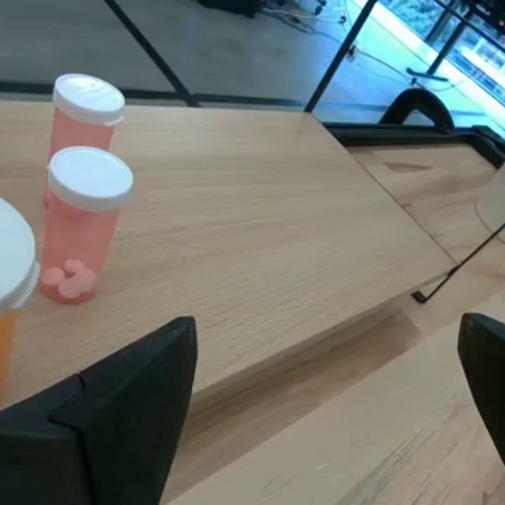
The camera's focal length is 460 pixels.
Horizontally speaking, does the pink-filled bottle @ column 90, row 176 need to move left or right to be in the middle of the image? -> right
Is the pink-filled bottle @ column 90, row 176 skinnier than 1 cm? -> No
